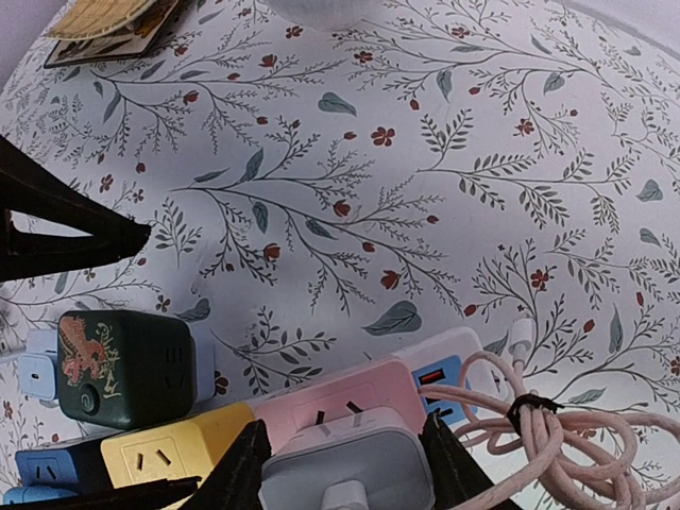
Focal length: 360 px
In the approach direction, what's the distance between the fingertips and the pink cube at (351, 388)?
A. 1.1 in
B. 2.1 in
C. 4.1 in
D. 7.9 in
A.
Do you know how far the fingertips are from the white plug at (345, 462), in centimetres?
1.4 cm.
